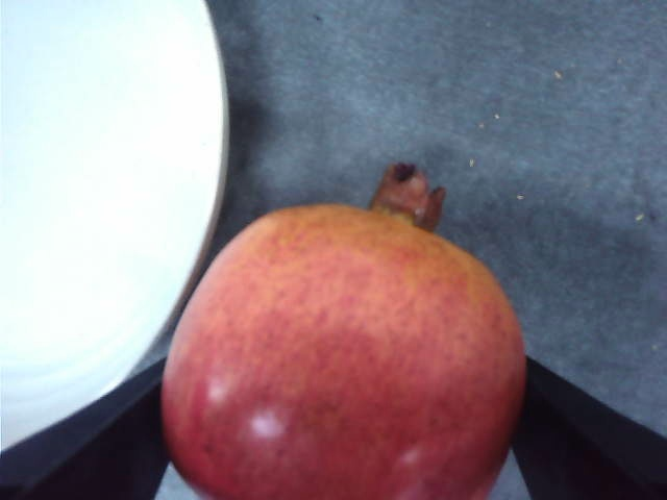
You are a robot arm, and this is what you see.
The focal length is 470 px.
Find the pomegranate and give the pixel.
column 344, row 355
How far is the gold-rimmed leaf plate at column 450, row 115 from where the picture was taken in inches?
not found
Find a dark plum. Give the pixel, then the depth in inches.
not in the image
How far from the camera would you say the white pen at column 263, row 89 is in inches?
can't see any white pen
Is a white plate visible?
yep
